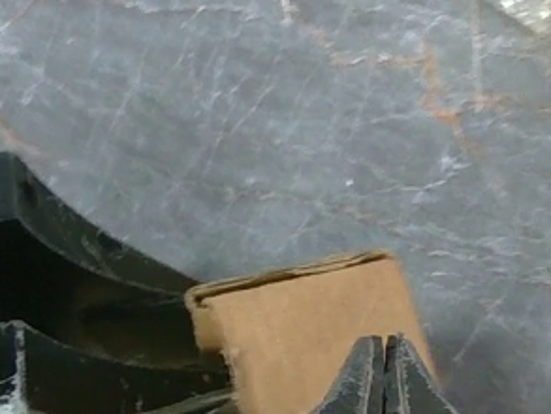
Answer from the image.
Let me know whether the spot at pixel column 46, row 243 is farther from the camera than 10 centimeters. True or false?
True.
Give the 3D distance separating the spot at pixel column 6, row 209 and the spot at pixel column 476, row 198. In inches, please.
Roughly 6.4 inches.
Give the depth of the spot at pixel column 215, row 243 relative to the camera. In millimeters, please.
Roughly 294 millimeters.
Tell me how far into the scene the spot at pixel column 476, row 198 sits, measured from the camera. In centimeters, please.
Roughly 27.0 centimeters.
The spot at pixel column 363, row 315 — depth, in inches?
Roughly 7.0 inches.
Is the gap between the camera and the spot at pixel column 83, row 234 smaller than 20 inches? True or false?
True.
